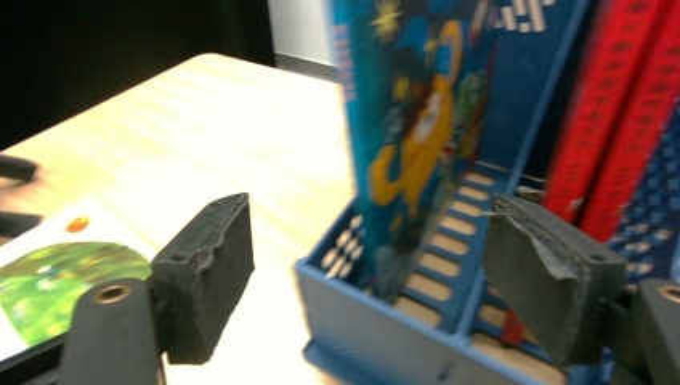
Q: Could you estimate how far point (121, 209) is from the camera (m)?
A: Approx. 0.340 m
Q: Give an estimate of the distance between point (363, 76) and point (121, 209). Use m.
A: Approx. 0.309 m
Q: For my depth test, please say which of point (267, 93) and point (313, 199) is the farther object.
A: Point (267, 93)
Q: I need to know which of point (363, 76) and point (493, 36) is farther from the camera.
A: Point (493, 36)
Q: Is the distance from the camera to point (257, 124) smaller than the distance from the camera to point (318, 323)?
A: No
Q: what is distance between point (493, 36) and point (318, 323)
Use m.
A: Approx. 0.257 m
